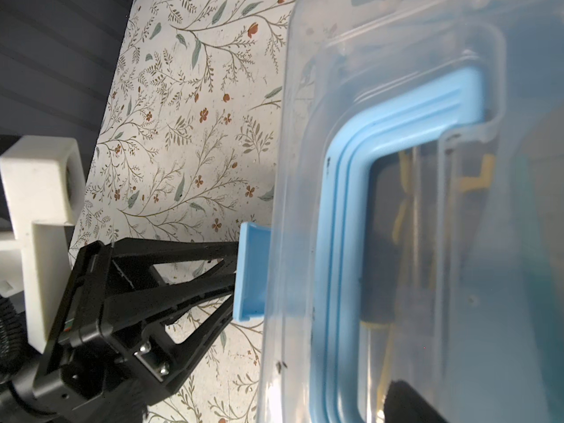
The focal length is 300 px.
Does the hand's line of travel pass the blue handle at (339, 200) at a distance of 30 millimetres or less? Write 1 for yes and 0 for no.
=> 0
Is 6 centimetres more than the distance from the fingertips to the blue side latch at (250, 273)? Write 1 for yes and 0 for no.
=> 0
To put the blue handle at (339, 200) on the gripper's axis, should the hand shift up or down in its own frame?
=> It's up.
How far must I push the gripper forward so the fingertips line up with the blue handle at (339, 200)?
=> 1.5 inches from the fingertips.
